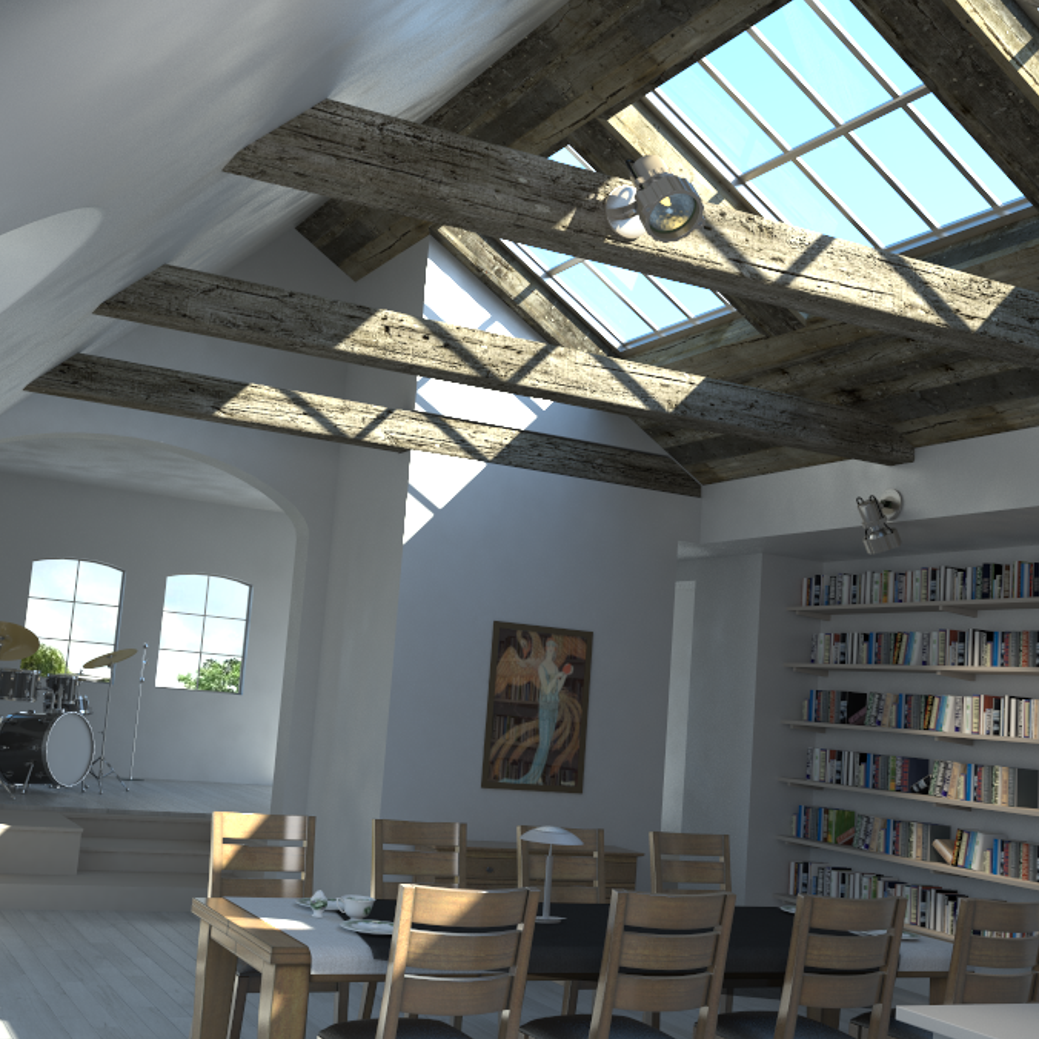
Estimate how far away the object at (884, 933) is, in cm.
564.6
